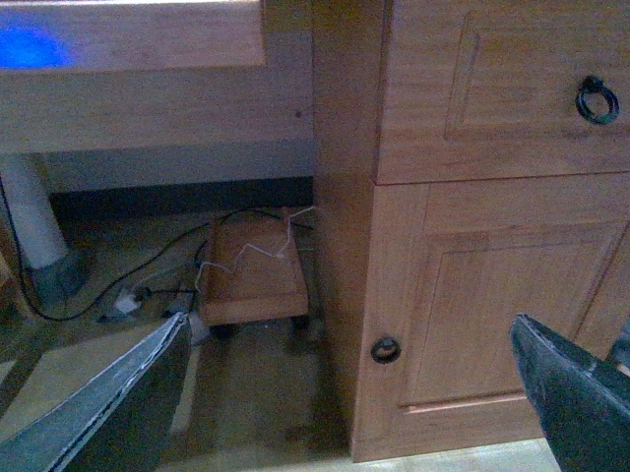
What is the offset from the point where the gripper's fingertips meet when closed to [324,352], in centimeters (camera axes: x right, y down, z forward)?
(1.4, 25.0, 85.4)

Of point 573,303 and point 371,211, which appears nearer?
point 371,211

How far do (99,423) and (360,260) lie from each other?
44.0 cm

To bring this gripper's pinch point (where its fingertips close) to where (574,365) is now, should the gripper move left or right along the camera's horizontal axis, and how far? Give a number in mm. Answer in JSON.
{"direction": "right", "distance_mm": 45}

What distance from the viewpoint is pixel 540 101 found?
37.2cm

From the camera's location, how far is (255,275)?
3.785 ft

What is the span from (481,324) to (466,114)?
30.5cm

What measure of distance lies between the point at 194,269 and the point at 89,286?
0.344 meters

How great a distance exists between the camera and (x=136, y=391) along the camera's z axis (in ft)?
0.247

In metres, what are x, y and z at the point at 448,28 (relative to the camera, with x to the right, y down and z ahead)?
(0.113, -0.181, 0.329)

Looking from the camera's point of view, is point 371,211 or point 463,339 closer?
point 371,211

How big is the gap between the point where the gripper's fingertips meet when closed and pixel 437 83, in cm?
31.8

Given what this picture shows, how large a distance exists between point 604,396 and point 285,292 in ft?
3.312

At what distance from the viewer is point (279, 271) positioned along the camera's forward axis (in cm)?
115.9

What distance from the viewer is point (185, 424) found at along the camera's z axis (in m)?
0.820

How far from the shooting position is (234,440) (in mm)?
780

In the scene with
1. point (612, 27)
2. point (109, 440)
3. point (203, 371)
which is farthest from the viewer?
point (203, 371)

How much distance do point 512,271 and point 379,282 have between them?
173mm

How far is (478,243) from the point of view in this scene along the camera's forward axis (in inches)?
18.18

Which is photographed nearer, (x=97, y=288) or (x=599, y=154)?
(x=599, y=154)

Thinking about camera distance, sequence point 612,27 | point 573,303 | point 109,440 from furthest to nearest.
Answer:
1. point 573,303
2. point 612,27
3. point 109,440

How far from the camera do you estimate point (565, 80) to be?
0.366 m

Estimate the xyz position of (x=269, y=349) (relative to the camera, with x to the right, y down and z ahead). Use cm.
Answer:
(-11.8, 27.9, 100.1)

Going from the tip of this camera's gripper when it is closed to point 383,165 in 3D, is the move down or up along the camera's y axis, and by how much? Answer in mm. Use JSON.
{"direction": "up", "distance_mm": 97}

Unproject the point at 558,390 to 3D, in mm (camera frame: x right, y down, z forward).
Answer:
(52, 32, 83)

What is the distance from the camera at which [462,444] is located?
68.1 cm

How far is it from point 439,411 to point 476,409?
66 mm
